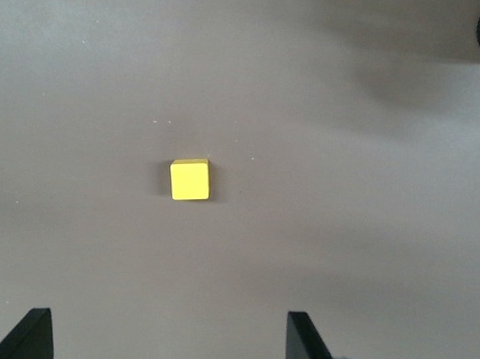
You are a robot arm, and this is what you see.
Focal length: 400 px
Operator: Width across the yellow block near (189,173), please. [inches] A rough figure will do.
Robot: It's about 2 inches across.
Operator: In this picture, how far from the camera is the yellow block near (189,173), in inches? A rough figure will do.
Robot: It's 21 inches away.
